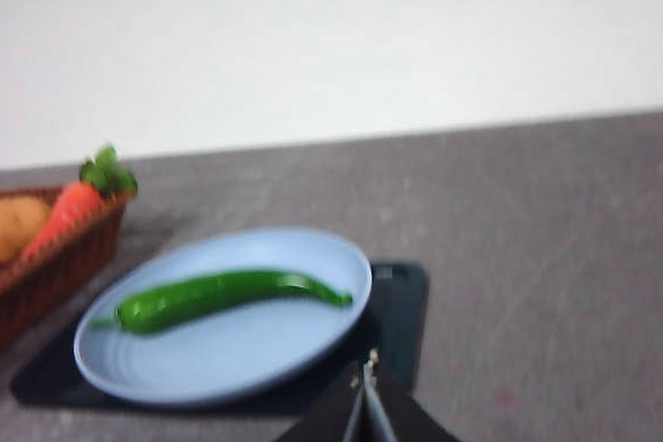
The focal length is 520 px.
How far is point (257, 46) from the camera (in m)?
0.694
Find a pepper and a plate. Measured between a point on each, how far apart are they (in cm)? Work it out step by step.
Pepper: pixel (223, 296), depth ≈ 37.6 cm
Plate: pixel (218, 359), depth ≈ 34.3 cm
Difference across the image ≈ 4.1 cm
Depth difference = 37.6 - 34.3 = 3.3 cm
Total distance = √(difference across the image² + depth difference²) = √(4.1² + 3.3²) = 5.3 cm
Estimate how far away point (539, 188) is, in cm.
51.4
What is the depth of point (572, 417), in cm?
27.1
